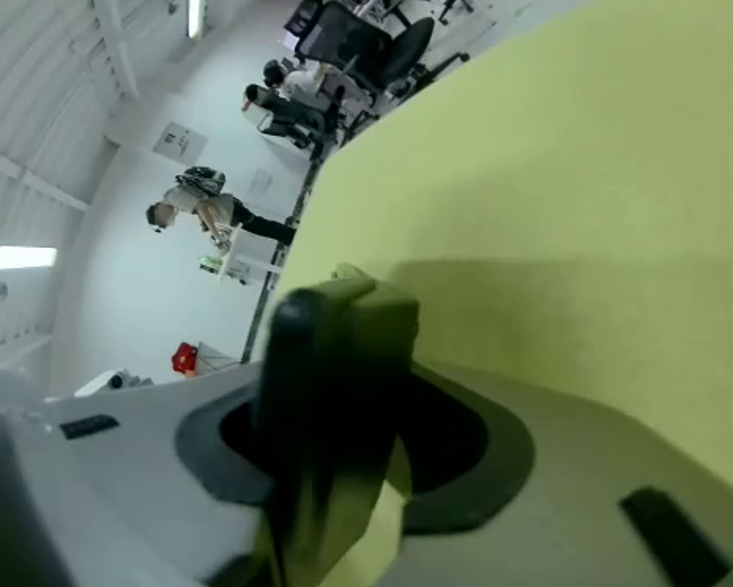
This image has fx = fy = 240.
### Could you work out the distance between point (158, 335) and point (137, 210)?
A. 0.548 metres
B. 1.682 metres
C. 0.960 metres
B.

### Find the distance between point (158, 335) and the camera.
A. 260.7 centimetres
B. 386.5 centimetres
A.

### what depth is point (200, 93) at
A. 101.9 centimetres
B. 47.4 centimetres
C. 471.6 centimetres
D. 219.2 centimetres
D.

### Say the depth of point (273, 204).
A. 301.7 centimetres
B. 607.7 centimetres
A.

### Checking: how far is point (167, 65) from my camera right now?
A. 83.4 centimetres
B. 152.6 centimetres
B.

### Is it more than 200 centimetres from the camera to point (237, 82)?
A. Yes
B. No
A.

